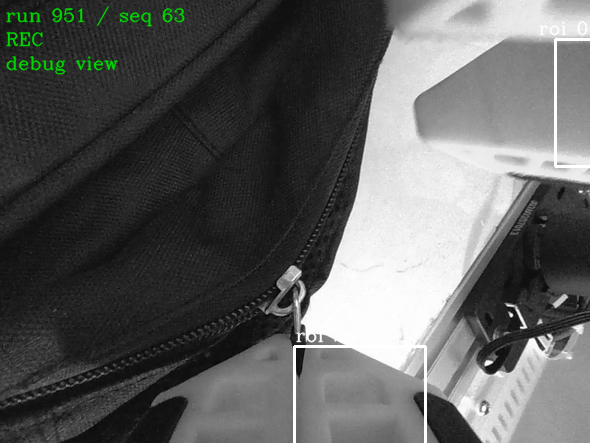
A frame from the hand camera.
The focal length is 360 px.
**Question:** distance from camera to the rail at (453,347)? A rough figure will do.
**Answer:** Approximately 0.24 m.

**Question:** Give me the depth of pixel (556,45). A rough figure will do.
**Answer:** Approximately 0.10 m.

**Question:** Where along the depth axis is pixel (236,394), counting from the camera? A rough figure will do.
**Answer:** Approximately 0.07 m.

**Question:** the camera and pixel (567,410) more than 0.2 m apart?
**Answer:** Yes.

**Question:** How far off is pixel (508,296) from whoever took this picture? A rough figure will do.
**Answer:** Approximately 0.27 m.

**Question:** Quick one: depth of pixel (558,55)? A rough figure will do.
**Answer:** Approximately 0.10 m.

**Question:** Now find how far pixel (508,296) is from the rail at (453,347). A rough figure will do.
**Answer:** Approximately 0.06 m.

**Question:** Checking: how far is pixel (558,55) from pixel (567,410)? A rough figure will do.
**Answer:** Approximately 0.36 m.

